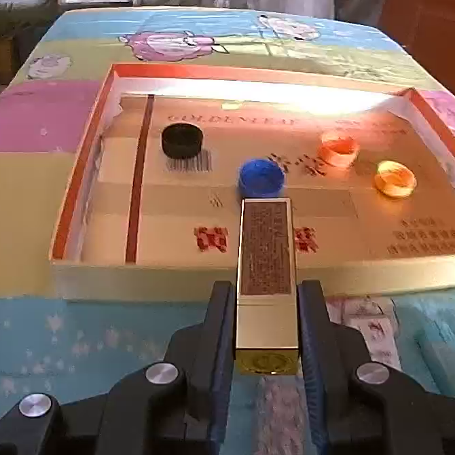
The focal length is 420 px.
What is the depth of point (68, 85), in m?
0.372
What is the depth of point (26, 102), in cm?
33.3
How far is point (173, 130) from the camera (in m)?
0.297
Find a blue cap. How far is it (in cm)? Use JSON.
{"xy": [259, 174], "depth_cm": 27.6}
